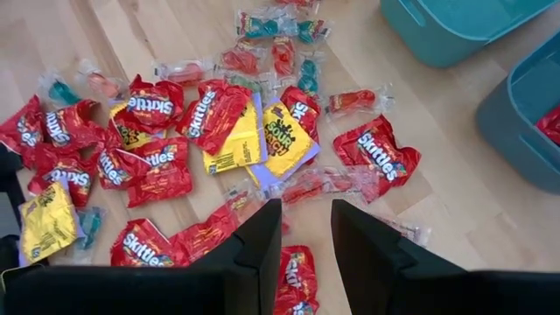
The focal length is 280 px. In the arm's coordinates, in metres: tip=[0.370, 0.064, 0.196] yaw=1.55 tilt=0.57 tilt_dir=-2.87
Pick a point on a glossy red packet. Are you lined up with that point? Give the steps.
Glossy red packet: at (213, 114)
Where the gripper would land: (323, 211)
Error right in the picture: about -0.121 m
Error up in the picture: about 0.108 m
Picture right, in the arm's axes = (cos(yaw), sin(yaw)) = (cos(1.55), sin(1.55)) = (0.021, 1.000)
Picture up, in the arm's axes = (-sin(yaw), cos(yaw)) = (-1.000, 0.021)
Move = error right * picture right + error up * picture up = -0.121 * (0.021, 1.000) + 0.108 * (-1.000, 0.021) = (-0.111, -0.119) m
Target = tip + move = (0.370, 0.064) + (-0.111, -0.119) = (0.259, -0.055) m
Distance to move = sqrt((-0.111)^2 + (-0.119)^2) = 0.163 m
Lined up (within 0.02 m)? 0.163 >= 0.02, so no
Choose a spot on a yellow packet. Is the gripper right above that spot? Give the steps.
Yellow packet: at (51, 230)
Where the gripper would land: (323, 211)
Error right in the picture: about -0.300 m
Error up in the picture: about -0.024 m
Picture right, in the arm's axes = (cos(yaw), sin(yaw)) = (cos(1.55), sin(1.55)) = (0.021, 1.000)
Picture up, in the arm's axes = (-sin(yaw), cos(yaw)) = (-1.000, 0.021)
Move = error right * picture right + error up * picture up = -0.300 * (0.021, 1.000) + (-0.024) * (-1.000, 0.021) = (0.018, -0.301) m
Target = tip + move = (0.370, 0.064) + (0.018, -0.301) = (0.388, -0.237) m
Distance to move = sqrt(0.018^2 + (-0.301)^2) = 0.302 m
Lined up (within 0.02 m)? 0.302 >= 0.02, so no
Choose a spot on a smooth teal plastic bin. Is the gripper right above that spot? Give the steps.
Smooth teal plastic bin: at (450, 42)
Where the gripper would land: (323, 211)
Error right in the picture: about 0.121 m
Error up in the picture: about 0.153 m
Picture right, in the arm's axes = (cos(yaw), sin(yaw)) = (cos(1.55), sin(1.55)) = (0.021, 1.000)
Picture up, in the arm's axes = (-sin(yaw), cos(yaw)) = (-1.000, 0.021)
Move = error right * picture right + error up * picture up = 0.121 * (0.021, 1.000) + 0.153 * (-1.000, 0.021) = (-0.150, 0.124) m
Target = tip + move = (0.370, 0.064) + (-0.150, 0.124) = (0.220, 0.188) m
Distance to move = sqrt((-0.150)^2 + 0.124^2) = 0.195 m
Lined up (within 0.02 m)? 0.195 >= 0.02, so no
